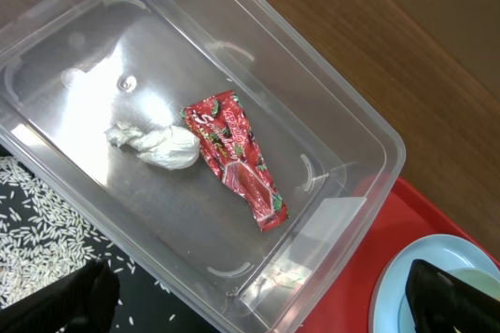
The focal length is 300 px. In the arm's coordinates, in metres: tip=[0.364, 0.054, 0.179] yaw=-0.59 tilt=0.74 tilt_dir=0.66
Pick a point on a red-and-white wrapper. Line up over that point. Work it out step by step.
Red-and-white wrapper: at (238, 159)
Where the gripper would land: (203, 252)
Offset right in the picture ≈ 0.026 m
Offset up in the picture ≈ 0.085 m
Picture right, in the arm's axes = (cos(yaw), sin(yaw)) = (cos(-0.59), sin(-0.59)) = (0.831, -0.556)
Picture up, in the arm's axes = (-sin(yaw), cos(yaw)) = (0.556, 0.831)
Move = offset right × picture right + offset up × picture up = 0.026 × (0.831, -0.556) + 0.085 × (0.556, 0.831) = (0.069, 0.056) m
Goal = tip + move = (0.364, 0.054) + (0.069, 0.056) = (0.433, 0.110) m
Length of the move = √(0.069² + 0.056²) = 0.089 m
Lined up already (within 0.02 m)? 0.089 ≥ 0.02, so no
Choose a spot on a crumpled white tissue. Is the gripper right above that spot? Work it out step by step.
Crumpled white tissue: at (154, 145)
Where the gripper would land: (203, 252)
Offset right in the picture ≈ -0.047 m
Offset up in the picture ≈ 0.085 m
Picture right, in the arm's axes = (cos(yaw), sin(yaw)) = (cos(-0.59), sin(-0.59)) = (0.831, -0.556)
Picture up, in the arm's axes = (-sin(yaw), cos(yaw)) = (0.556, 0.831)
Move = offset right × picture right + offset up × picture up = -0.047 × (0.831, -0.556) + 0.085 × (0.556, 0.831) = (0.008, 0.097) m
Goal = tip + move = (0.364, 0.054) + (0.008, 0.097) = (0.372, 0.151) m
Length of the move = √(0.008² + 0.097²) = 0.097 m
Lined up (within 0.02 m)? 0.097 ≥ 0.02, so no
